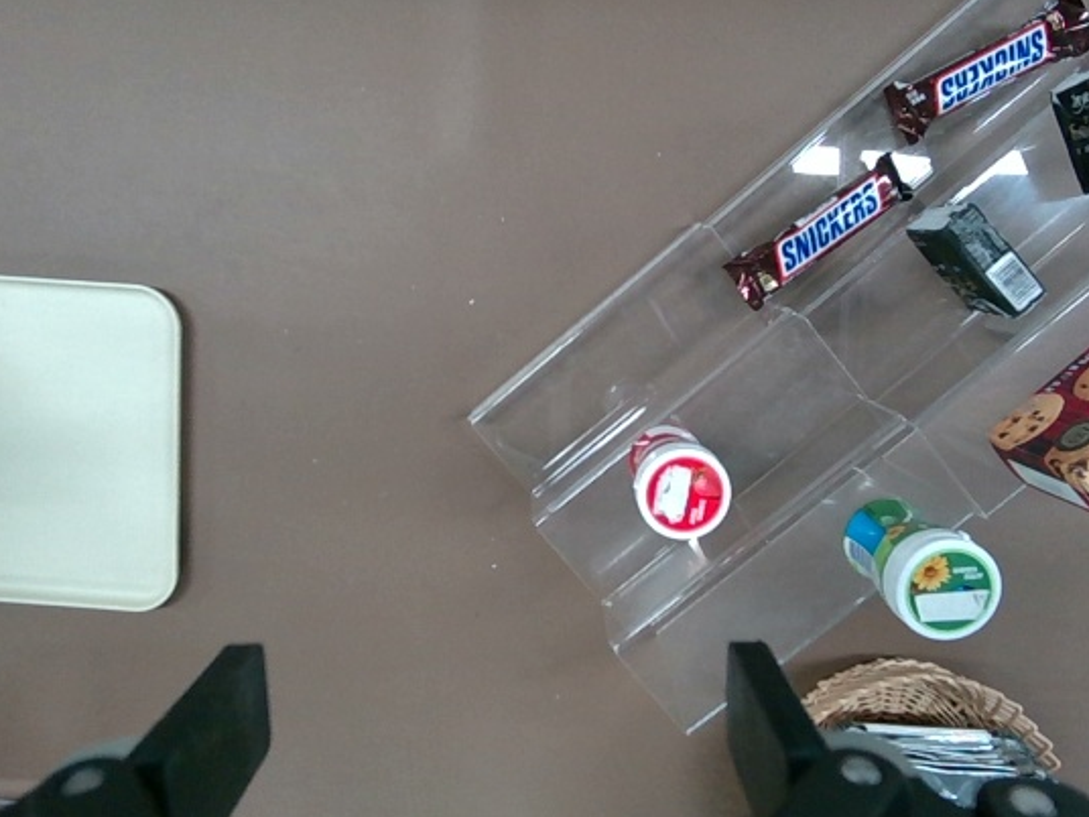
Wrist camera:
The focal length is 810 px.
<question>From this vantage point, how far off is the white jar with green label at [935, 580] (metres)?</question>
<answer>0.376m from the camera.</answer>
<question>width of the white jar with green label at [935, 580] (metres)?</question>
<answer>Somewhere near 0.047m.</answer>
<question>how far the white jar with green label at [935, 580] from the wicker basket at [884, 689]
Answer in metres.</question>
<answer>Looks like 0.268m.</answer>
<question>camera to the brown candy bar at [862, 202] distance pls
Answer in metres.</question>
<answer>Maybe 0.509m.</answer>
